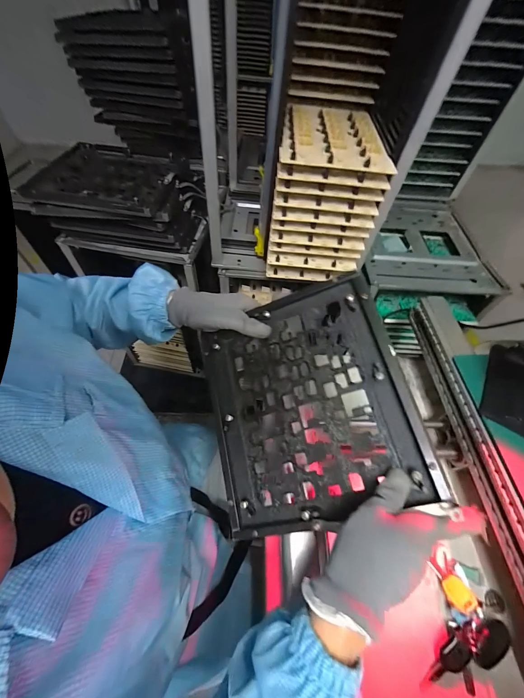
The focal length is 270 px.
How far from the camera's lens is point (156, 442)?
0.966 ft

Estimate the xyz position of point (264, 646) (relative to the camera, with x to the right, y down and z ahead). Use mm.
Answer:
(2, 225, 205)

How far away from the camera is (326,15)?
414 mm

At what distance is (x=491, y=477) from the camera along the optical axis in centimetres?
36.7

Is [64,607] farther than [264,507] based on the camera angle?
No

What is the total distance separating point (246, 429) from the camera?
35.1 cm

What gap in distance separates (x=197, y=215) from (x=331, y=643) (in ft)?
2.35

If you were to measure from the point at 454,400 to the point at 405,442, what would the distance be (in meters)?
0.22

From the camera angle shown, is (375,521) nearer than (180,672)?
Yes

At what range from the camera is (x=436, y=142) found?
0.71 meters

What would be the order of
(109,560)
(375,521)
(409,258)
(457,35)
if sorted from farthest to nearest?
(409,258) > (457,35) > (375,521) > (109,560)

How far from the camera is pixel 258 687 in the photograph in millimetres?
192

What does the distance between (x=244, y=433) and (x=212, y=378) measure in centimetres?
70.3

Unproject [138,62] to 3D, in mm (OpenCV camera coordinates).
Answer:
(-301, -699, 663)

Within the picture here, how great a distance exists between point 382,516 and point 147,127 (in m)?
1.02

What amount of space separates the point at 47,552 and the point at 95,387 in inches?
5.59

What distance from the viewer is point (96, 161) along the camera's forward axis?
602 mm

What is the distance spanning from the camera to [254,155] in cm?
91.9

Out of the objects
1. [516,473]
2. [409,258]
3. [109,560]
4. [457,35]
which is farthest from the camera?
[409,258]

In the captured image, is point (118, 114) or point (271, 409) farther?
point (118, 114)

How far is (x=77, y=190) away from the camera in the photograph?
1.784 feet

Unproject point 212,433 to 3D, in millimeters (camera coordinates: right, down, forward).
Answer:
(-103, 174, 560)

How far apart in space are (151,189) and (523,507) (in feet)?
2.57
